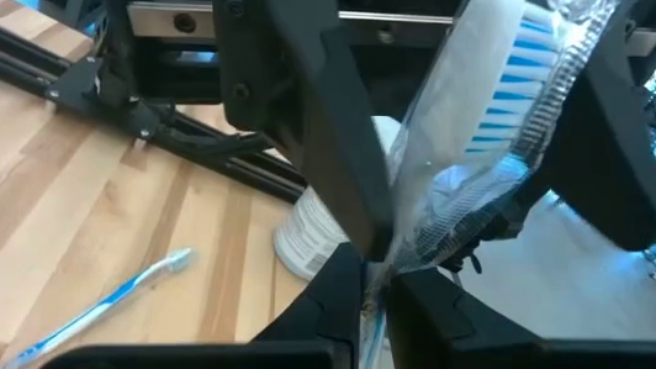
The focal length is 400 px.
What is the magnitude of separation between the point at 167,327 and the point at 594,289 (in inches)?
162.91

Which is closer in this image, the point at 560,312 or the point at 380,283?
the point at 380,283

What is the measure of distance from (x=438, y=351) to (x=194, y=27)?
109 mm

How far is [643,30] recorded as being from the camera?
134 millimetres

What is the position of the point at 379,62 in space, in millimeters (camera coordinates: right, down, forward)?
(17, -41, 133)

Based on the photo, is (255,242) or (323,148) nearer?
(323,148)

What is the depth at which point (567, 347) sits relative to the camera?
0.03 metres

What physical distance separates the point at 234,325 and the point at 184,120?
0.31 metres

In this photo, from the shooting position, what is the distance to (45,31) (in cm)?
58.4

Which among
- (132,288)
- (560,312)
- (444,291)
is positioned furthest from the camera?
(560,312)

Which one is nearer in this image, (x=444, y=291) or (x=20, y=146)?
(x=444, y=291)

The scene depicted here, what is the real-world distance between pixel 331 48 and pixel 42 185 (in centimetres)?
43.8

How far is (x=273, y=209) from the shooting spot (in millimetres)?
589

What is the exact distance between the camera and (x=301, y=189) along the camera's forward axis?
0.63m

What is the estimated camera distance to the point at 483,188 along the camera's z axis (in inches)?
3.13

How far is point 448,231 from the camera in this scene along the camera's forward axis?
0.08m

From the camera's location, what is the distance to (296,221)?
1.647ft

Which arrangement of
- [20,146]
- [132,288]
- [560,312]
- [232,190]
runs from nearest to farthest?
[132,288]
[20,146]
[232,190]
[560,312]

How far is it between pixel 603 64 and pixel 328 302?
0.273 feet

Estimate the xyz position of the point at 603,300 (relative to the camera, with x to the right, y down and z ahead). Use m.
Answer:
(2.448, 1.030, 3.464)

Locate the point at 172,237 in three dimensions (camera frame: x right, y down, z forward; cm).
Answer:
(-17.7, 6.0, 45.5)

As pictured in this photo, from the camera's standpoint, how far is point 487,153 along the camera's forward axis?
0.253 feet
